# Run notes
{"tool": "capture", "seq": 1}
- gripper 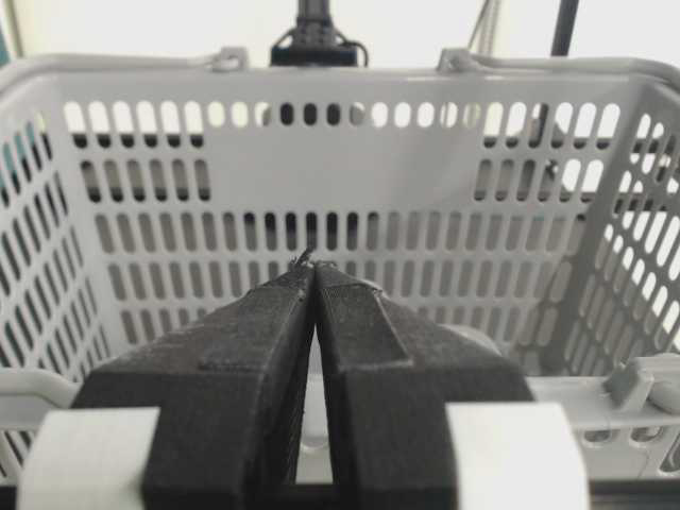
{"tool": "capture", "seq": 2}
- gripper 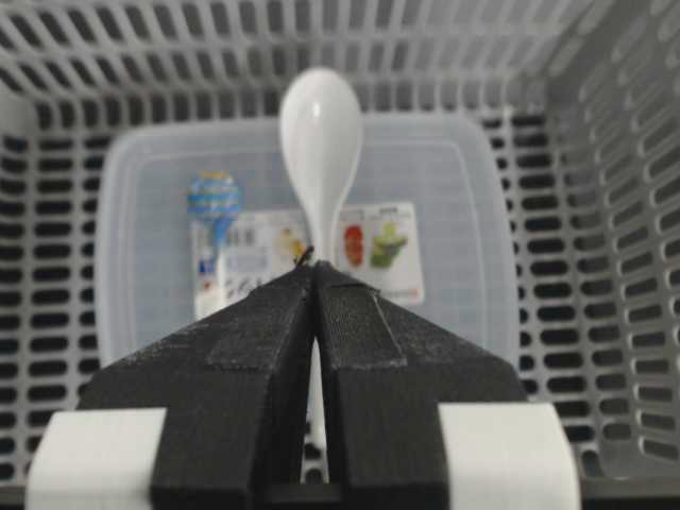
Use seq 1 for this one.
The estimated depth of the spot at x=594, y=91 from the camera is 417mm.
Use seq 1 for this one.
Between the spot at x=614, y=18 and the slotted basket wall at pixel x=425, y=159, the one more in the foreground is the slotted basket wall at pixel x=425, y=159.
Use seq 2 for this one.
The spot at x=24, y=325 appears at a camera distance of 387mm.
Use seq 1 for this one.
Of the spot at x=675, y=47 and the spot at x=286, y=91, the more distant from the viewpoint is the spot at x=675, y=47.
